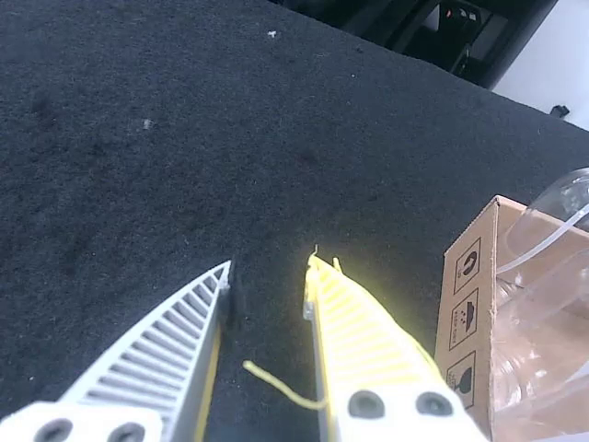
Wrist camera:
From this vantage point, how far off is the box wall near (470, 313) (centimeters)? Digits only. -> 18.9
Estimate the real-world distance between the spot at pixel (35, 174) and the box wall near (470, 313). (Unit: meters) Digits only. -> 0.226
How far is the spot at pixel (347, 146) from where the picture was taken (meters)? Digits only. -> 0.293
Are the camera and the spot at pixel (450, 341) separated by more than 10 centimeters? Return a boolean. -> True
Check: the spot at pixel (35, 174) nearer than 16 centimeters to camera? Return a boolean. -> False
